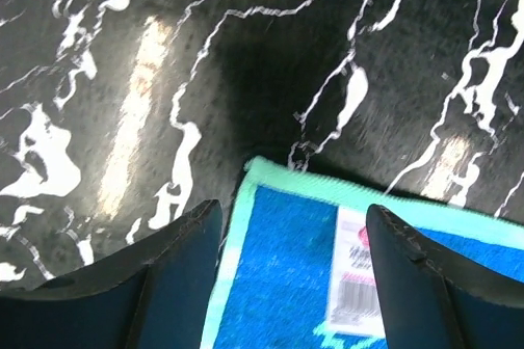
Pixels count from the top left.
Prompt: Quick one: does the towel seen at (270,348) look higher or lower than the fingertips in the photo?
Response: Lower.

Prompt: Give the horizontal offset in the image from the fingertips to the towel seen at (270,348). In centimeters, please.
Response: Left by 1.2 centimetres.

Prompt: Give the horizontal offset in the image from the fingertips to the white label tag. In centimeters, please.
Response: Right by 3.0 centimetres.

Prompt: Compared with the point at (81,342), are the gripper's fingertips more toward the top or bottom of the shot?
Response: Top.

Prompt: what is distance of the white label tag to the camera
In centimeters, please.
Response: 20.6 centimetres.

